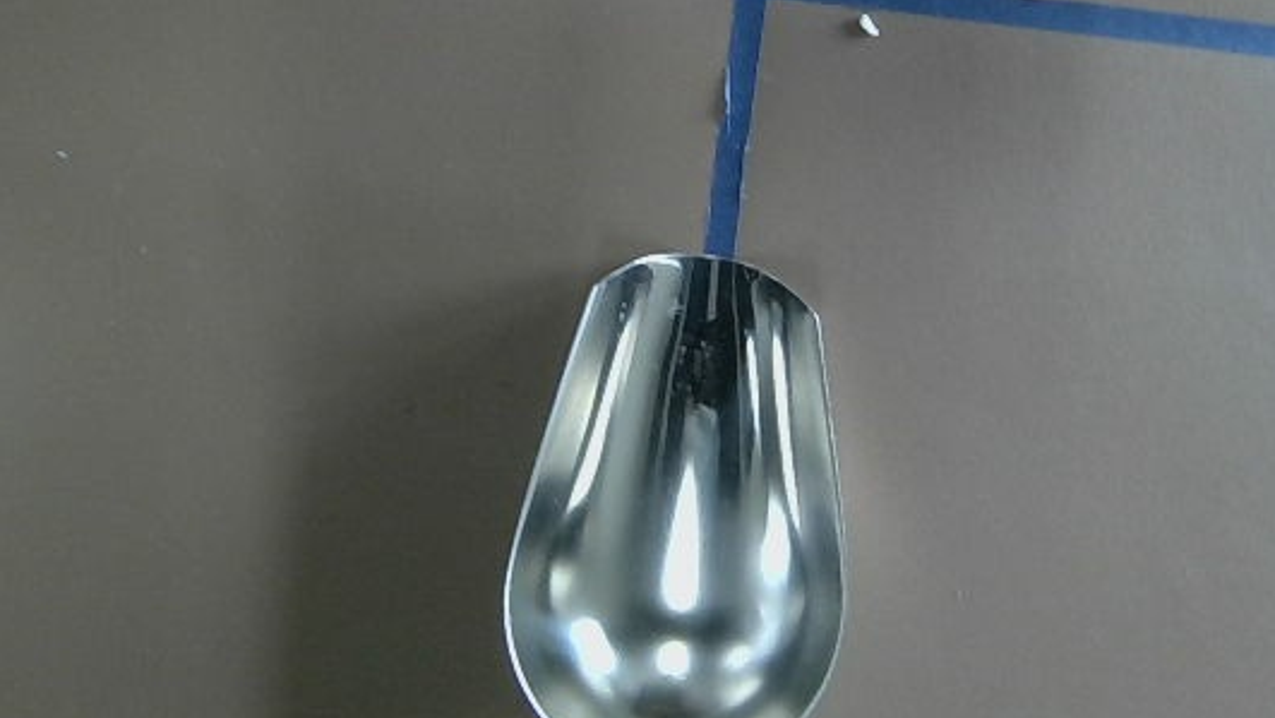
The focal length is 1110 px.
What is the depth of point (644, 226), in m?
0.354
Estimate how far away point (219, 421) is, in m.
0.357
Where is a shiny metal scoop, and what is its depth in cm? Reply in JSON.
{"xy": [673, 579], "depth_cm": 32.3}
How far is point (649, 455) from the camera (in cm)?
32.8
